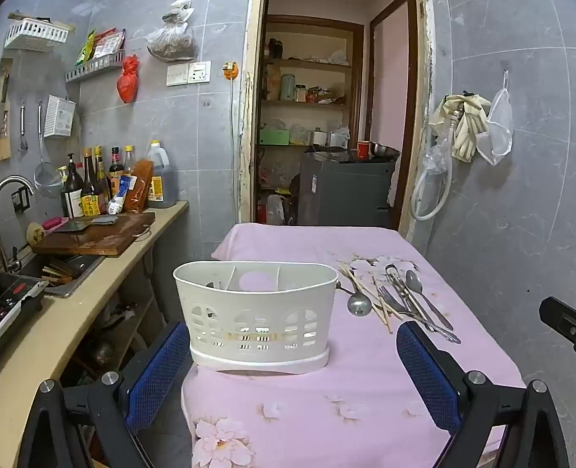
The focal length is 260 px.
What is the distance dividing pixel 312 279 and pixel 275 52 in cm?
219.2

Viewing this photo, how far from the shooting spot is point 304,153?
1983 millimetres

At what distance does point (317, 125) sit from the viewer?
7.057 feet

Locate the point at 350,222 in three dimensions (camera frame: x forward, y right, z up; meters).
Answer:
(1.456, 0.356, 0.069)

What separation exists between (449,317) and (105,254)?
2.515 ft

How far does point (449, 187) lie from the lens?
87.6 cm

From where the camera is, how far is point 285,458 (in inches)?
6.89

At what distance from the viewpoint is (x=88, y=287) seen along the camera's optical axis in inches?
16.22

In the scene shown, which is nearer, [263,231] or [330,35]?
[263,231]

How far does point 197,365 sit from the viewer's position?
298 mm

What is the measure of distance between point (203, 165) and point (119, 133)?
15.94 inches

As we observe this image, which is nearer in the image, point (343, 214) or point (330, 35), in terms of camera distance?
point (343, 214)

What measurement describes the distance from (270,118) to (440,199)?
1.626 metres

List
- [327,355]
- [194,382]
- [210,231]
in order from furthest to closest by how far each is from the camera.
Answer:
[210,231] > [327,355] > [194,382]

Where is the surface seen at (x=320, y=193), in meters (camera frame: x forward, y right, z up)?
(1.371, 0.175, 0.215)

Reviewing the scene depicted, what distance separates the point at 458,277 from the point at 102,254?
1.190m

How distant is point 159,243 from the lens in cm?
102.6

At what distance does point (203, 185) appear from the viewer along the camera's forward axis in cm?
95.7

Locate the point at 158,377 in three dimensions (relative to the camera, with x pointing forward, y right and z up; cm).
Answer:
(7.1, -4.5, -4.8)

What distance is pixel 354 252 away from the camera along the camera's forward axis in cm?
64.1

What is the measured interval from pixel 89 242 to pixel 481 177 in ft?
4.120

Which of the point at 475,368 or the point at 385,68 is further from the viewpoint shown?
the point at 385,68

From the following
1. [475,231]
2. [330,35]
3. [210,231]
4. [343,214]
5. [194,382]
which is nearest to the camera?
[194,382]
